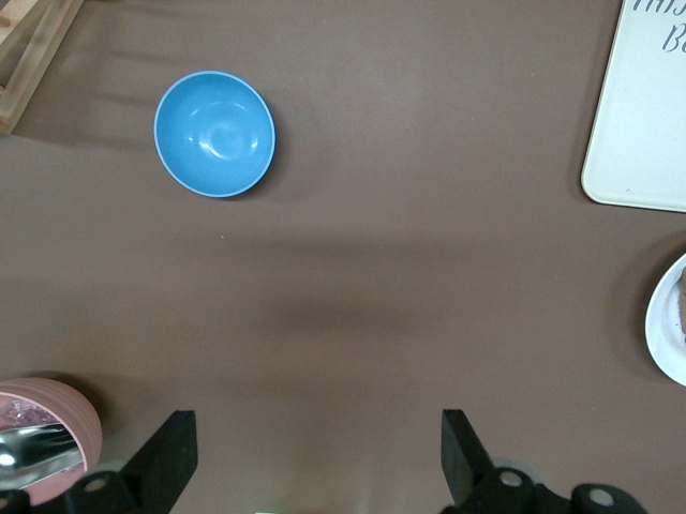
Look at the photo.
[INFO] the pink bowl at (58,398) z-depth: 51.8 cm
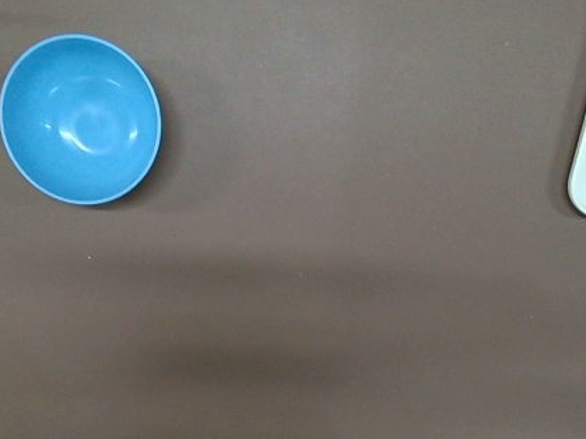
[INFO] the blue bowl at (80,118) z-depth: 47.9 cm
